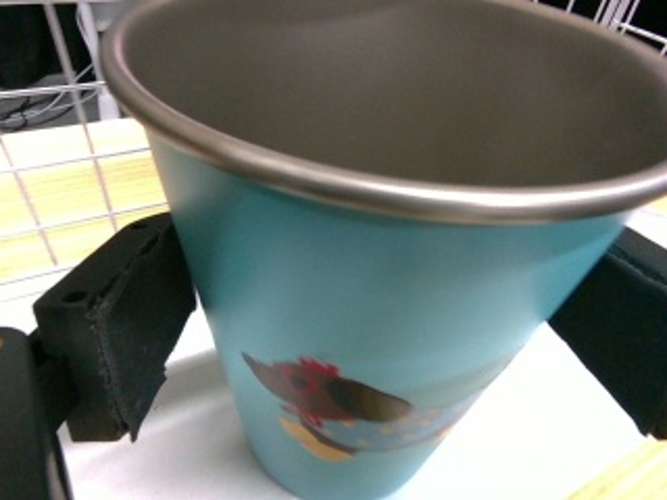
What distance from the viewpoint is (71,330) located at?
6.6cm

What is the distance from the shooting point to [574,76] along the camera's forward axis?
0.286ft

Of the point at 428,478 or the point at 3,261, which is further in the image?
the point at 3,261

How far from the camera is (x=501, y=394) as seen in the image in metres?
0.156

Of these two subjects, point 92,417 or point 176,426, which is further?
point 176,426

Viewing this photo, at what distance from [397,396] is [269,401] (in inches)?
0.87

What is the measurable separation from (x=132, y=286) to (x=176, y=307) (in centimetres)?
1.7

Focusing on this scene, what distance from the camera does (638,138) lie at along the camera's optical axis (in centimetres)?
6.5

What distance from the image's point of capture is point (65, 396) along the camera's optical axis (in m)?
0.068

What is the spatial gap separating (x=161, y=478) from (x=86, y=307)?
3.38 inches

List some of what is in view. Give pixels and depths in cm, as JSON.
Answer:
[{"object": "teal metal cup", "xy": [386, 313], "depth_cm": 5.0}]

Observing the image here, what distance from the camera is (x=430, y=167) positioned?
0.104 m

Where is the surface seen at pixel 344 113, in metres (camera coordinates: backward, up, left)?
(-0.101, 0.030, -0.003)

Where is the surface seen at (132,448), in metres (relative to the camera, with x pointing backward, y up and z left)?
(-0.133, -0.059, 0.059)

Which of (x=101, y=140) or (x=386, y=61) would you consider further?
(x=101, y=140)

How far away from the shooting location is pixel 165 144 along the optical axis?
0.049 metres

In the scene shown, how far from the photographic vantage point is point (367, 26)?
9.4 centimetres
